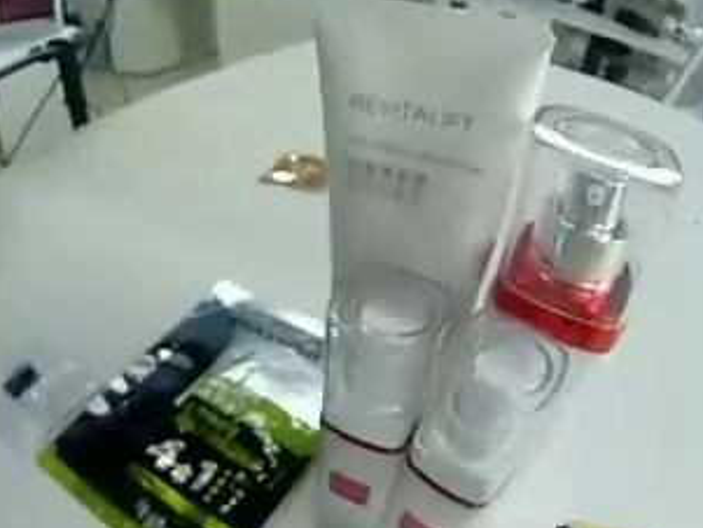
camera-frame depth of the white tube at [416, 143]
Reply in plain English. It's 0.123 m away.
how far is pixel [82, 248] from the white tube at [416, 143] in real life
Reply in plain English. 0.318 m or so.
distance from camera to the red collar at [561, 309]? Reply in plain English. The depth is 0.115 m.
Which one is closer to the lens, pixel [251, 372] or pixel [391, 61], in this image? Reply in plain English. Pixel [391, 61], I think.
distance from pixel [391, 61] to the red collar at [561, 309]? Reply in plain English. Just about 0.073 m.
